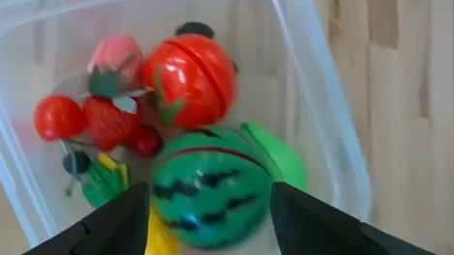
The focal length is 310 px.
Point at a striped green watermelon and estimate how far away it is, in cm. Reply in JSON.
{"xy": [210, 189], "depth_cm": 15.2}
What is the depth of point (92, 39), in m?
0.192
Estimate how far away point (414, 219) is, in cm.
30.1
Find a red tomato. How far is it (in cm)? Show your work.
Location: (191, 79)
Endpoints: (161, 43), (225, 114)
Apparent size = sqrt((225 - 161)^2 + (114 - 43)^2) = 96 px
Physical size ≈ 5.2 cm
Distance = focal length * physical size / apparent size = 310 * 5.2 / 96 = 16.8 cm
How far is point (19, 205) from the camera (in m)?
0.174
